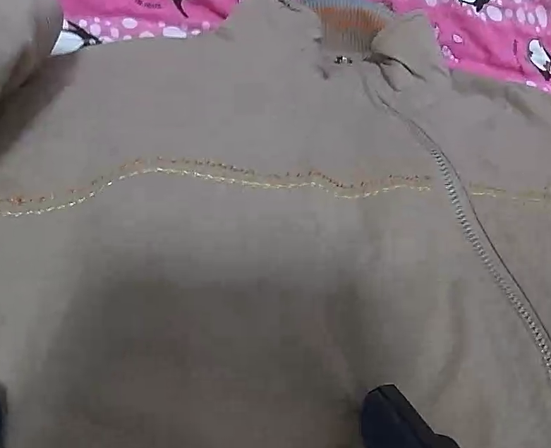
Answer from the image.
At which pixel can you see the beige zip-front padded jacket, and how far away, in centimeters? (251, 250), 13 cm
Is pixel (245, 29) less than 45 cm away from where the picture was taken? Answer yes or no. yes
Pixel (273, 6) vs pixel (254, 163): is the first one farther from the camera? Answer yes or no. yes
